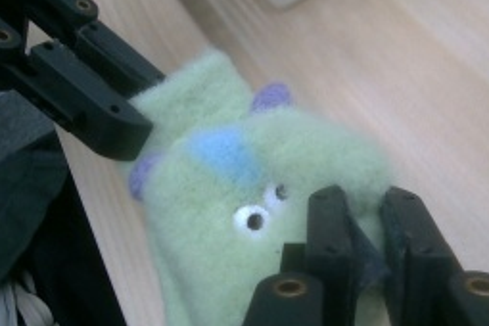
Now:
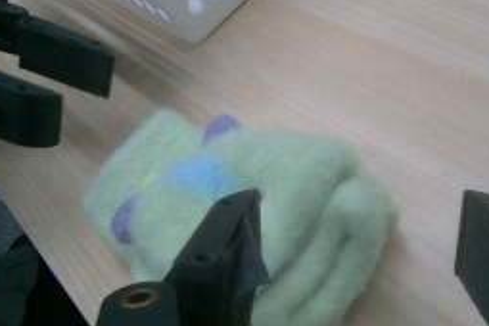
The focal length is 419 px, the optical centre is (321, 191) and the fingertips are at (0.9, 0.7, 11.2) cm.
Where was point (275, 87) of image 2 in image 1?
[348, 83]
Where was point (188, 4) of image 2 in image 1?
out of view
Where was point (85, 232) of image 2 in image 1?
[113, 170]
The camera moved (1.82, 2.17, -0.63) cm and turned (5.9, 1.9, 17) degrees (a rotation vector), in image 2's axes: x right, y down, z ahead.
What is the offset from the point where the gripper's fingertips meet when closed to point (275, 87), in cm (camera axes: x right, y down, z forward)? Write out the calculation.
Match in image 1: (348, 83)
Lens distortion: small
With the camera's turn undone = (348, 83) rotated by (-5.9, -1.9, -17) degrees = (308, 126)
Disparity in y = 126 - 87 = 39 px
Pixels from centre = 126 - 191 = -65 px
Depth = (focal length · move down - pixels from centre · move ahead) / disparity = (419 · 2.17 - (-65) · (-0.63)) / 39 = (909.23 - 40.95) / 39 = 868.28 / 39 = 22.3 cm
Right of the camera = (x - centre x) · depth / focal length = (275 - 321) · 22.3 / 419 = -2.4 cm
Down from the camera = (y - centre y) · depth / focal length = (87 - 191) · 22.3 / 419 = -5.5 cm
Offset = (right, down, depth) - fingertips = (-2.4, -5.5, 22.3) - (0.9, 0.7, 11.2) = (-3.3, -6.2, 11.1) cm
Between the fingers? no
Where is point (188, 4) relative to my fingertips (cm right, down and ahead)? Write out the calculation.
Match in image 1: out of view, so can't triangulate
Depth by eye ≈ 22.7 cm
Right of the camera = (x - centre x) · depth / focal length = (188 - 321) · 22.7 / 419 = -7.2 cm
Down from the camera = (y - centre y) · depth / focal length = (4 - 191) · 22.7 / 419 = -10.1 cm
Offset = (right, down, depth) - fingertips = (-7.2, -10.1, 22.7) - (0.9, 0.7, 11.2) = (-8.1, -10.8, 11.5) cm
Between the fingers? no
